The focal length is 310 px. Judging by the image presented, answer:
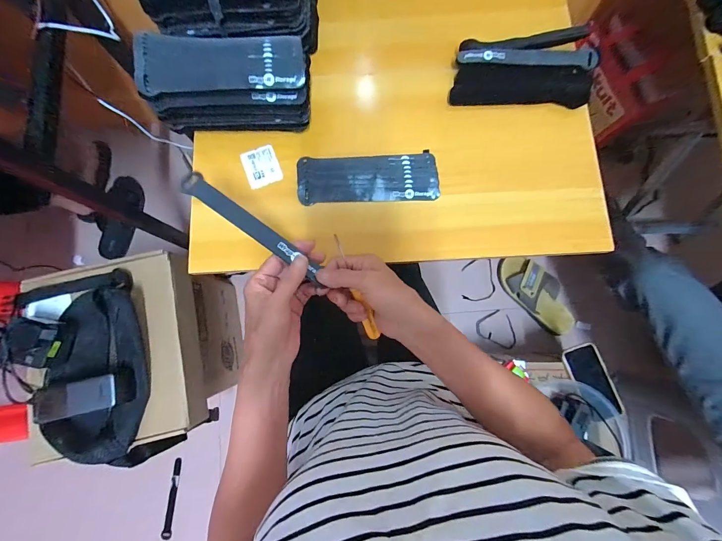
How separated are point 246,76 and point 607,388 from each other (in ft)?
2.934

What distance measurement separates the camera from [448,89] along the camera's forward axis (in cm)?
47.6

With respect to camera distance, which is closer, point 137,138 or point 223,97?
point 223,97

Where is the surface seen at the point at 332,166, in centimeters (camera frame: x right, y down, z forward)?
(-4.2, -15.3, 45.8)

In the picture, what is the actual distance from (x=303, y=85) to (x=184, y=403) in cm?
54.2

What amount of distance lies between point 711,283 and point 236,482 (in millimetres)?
1208

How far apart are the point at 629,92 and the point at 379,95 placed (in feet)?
2.386

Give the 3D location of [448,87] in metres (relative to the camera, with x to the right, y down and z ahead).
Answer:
(0.134, -0.280, 0.475)

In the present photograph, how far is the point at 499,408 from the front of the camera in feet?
1.025

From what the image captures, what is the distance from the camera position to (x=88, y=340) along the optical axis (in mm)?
556

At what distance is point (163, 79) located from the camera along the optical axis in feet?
1.255

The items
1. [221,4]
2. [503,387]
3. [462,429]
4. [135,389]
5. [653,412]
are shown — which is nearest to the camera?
[462,429]

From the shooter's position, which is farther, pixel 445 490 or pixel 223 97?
pixel 223 97

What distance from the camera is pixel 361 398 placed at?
37.0 centimetres

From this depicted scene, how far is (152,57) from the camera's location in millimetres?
378

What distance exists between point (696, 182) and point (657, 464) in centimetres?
73.5

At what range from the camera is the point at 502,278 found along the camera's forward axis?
0.914 metres

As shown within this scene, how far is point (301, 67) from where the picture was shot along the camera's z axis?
390 mm

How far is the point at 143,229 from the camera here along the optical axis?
0.999 m

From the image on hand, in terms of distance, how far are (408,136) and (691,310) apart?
25.93 inches

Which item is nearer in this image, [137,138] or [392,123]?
[392,123]

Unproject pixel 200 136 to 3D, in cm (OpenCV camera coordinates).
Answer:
(-23.7, -19.8, 46.0)

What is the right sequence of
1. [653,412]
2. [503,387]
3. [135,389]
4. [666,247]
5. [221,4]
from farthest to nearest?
[666,247] → [653,412] → [135,389] → [221,4] → [503,387]
